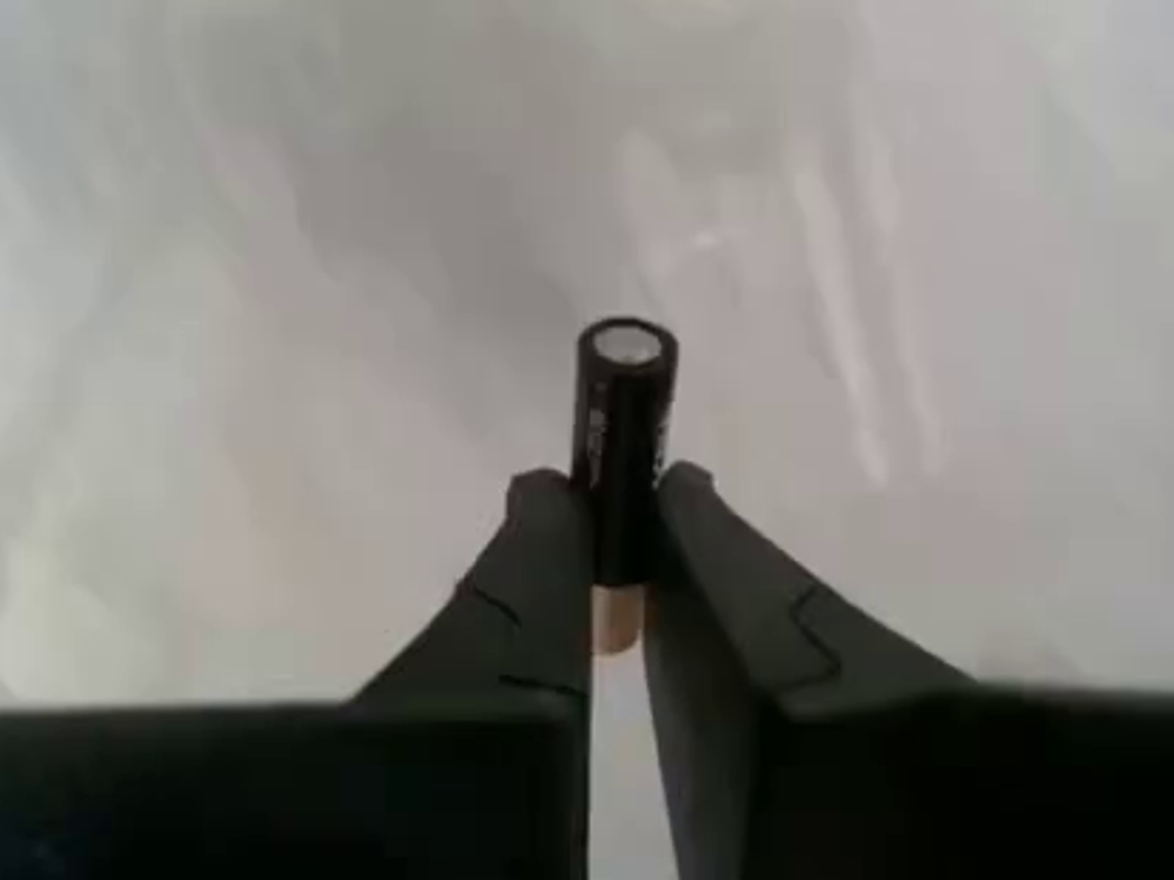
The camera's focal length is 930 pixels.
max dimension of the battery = 28 millimetres
